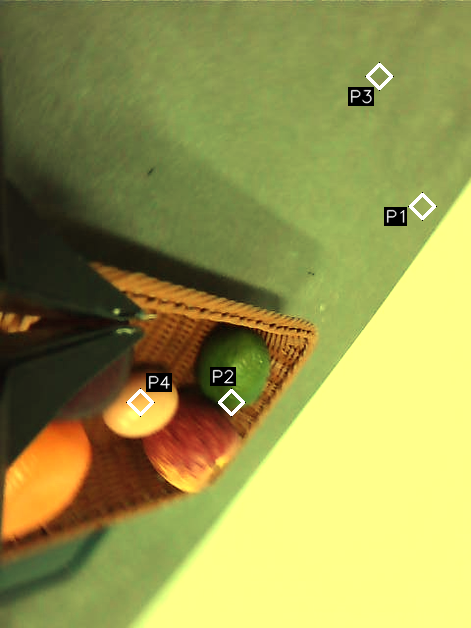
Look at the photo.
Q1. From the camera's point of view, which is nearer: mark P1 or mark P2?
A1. mark P2

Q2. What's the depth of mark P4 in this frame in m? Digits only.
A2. 0.297

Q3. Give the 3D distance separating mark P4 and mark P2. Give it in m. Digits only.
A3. 0.091

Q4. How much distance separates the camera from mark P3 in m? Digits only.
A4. 0.338

